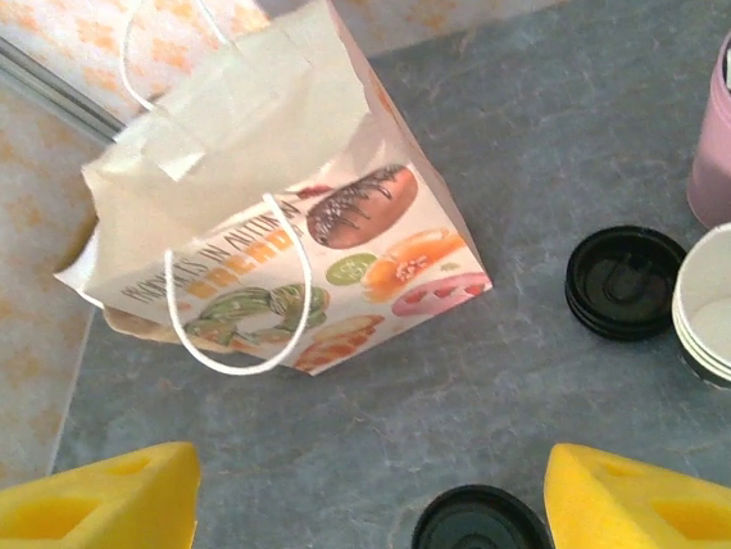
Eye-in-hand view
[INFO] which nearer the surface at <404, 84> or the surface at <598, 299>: The surface at <598, 299>.
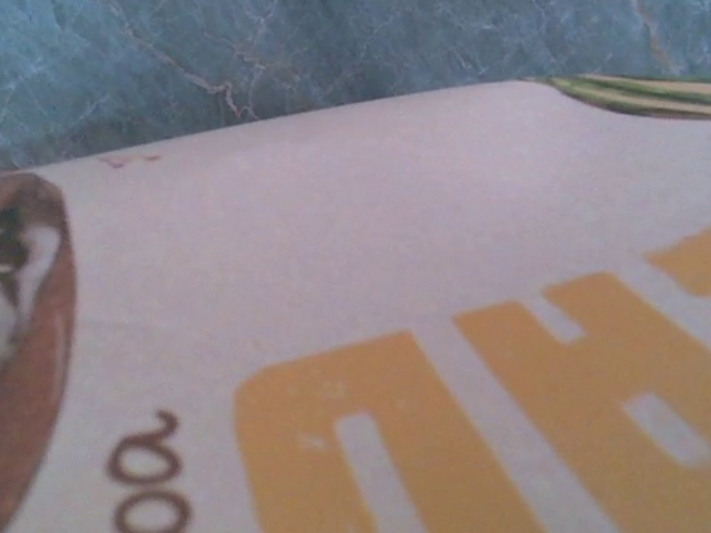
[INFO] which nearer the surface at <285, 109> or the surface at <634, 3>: The surface at <285, 109>.
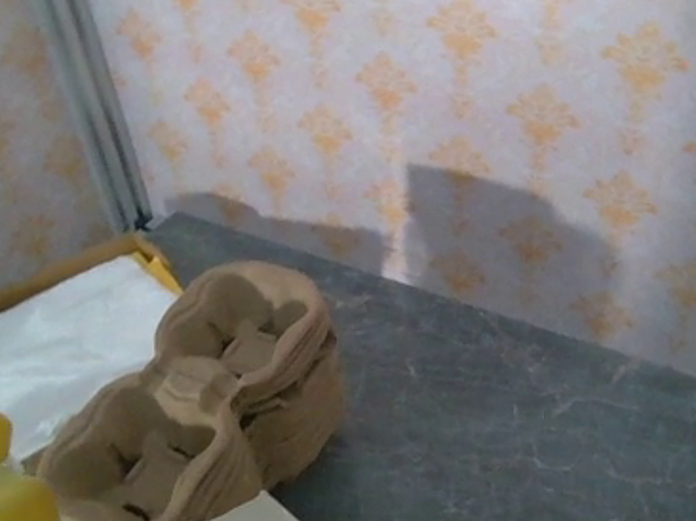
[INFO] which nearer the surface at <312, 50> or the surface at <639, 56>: The surface at <639, 56>.
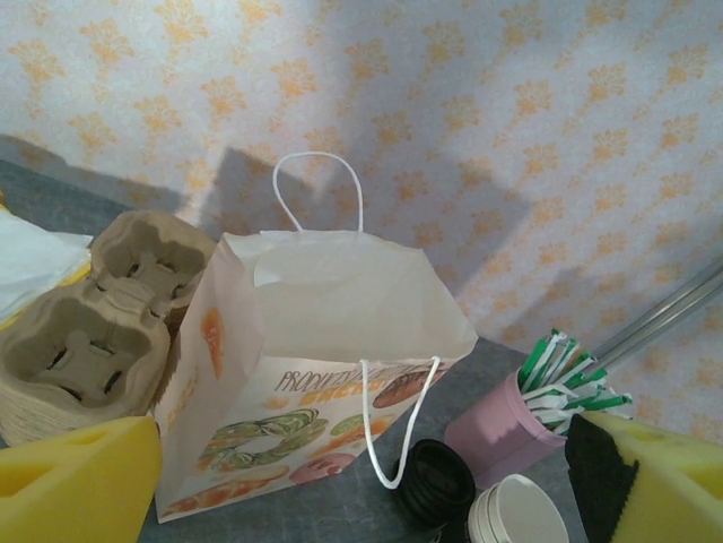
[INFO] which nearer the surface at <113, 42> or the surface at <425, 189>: The surface at <113, 42>.
